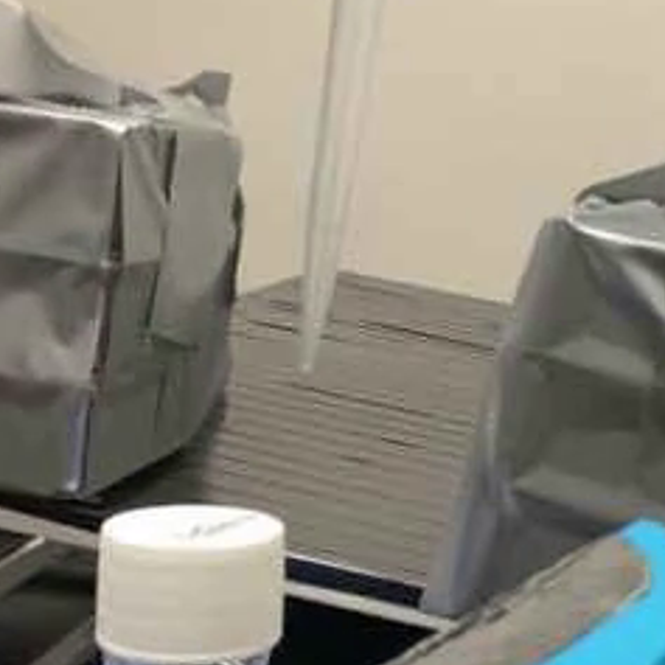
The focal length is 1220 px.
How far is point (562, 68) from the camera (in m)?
0.850
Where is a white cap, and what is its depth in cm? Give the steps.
Location: (189, 571)
Endpoints: (96, 585), (281, 585)
Apparent span = 281 − 96 = 185 px
Physical span ≈ 3.9 cm
Depth = focal length × physical span / apparent span = 1220 × 3.9 / 185 = 25.7 cm
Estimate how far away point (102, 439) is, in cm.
36.5
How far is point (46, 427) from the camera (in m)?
0.356
